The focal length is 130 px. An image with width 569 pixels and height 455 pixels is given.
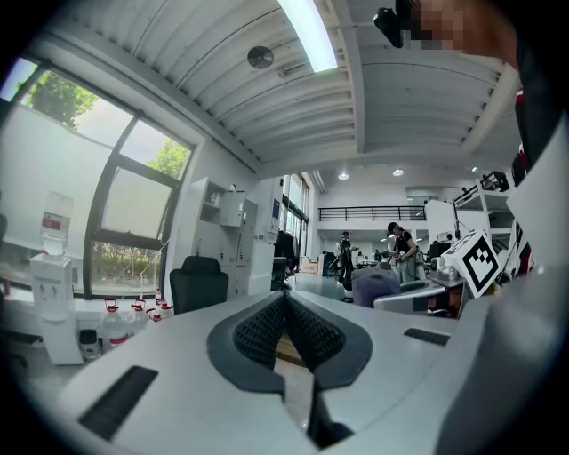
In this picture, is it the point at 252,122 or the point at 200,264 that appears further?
the point at 252,122

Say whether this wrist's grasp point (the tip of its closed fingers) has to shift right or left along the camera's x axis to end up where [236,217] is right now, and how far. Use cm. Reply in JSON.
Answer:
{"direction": "left", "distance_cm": 54.3}

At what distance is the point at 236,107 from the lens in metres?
1.43

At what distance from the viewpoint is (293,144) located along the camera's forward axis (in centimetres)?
216.3

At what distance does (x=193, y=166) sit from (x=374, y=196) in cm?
775.0

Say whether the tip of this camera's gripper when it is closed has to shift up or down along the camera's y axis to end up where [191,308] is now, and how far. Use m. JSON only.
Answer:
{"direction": "down", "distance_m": 0.661}

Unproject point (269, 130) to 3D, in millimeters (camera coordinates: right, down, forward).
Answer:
(-245, -1512, 1867)

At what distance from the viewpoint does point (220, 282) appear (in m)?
1.18

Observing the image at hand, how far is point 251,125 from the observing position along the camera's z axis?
178.4cm

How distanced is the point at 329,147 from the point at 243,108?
150.3 centimetres

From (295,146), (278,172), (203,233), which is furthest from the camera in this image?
(278,172)

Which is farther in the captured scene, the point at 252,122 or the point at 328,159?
the point at 328,159

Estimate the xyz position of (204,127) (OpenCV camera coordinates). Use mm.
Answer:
(-1157, -1416, 1519)

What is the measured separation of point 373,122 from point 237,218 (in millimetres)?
2201

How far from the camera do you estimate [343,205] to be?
6.96m

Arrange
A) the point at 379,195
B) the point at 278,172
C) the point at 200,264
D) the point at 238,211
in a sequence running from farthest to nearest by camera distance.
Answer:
the point at 379,195 → the point at 278,172 → the point at 238,211 → the point at 200,264

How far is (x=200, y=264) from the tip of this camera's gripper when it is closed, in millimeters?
1316

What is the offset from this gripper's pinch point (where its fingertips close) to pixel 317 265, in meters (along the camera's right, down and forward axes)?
(1.408, 1.684, 5.553)

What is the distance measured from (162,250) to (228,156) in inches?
69.54

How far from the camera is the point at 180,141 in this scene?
1519 millimetres

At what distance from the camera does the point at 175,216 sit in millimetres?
1470

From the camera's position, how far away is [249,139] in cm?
209.9

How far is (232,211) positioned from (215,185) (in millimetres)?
363

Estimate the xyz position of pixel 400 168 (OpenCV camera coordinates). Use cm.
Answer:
(571.3, -284.5, 519.9)

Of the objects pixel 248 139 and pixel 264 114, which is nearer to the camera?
pixel 264 114

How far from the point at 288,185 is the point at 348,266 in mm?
3520

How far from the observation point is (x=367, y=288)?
0.569 feet
